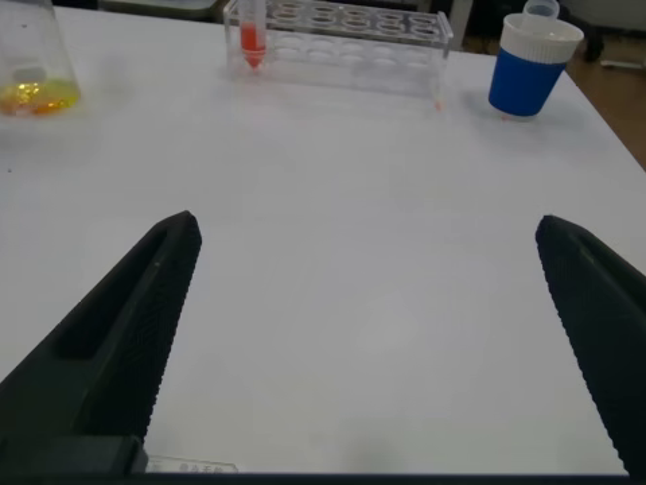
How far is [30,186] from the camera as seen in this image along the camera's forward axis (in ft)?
1.13

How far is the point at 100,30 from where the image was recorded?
0.58 m

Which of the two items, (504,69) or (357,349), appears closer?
(357,349)

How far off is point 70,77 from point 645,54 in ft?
12.01

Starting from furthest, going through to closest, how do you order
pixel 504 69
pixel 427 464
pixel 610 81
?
pixel 610 81 > pixel 504 69 > pixel 427 464

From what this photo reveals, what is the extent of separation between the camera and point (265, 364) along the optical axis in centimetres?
24.7

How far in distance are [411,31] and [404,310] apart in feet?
1.11

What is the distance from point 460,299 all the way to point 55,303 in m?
0.26

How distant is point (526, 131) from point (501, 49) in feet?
0.30

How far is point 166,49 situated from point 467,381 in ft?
1.71

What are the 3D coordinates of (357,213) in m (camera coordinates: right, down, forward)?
(0.027, -0.023, 0.347)

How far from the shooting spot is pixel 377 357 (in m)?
0.26

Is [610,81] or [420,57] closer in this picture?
[420,57]

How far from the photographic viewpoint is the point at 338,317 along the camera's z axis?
274 millimetres

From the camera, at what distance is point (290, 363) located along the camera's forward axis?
249 mm

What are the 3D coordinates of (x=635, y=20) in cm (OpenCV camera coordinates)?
(227.7, -161.0, 309.4)

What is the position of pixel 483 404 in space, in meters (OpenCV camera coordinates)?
(0.089, 0.090, 0.237)

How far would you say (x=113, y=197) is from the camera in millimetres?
342

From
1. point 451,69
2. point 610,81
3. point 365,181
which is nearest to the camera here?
point 365,181

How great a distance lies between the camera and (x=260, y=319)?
26.9cm

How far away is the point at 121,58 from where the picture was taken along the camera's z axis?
0.52 metres

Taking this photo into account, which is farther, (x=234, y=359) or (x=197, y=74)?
(x=197, y=74)

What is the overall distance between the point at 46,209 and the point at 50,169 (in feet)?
0.17
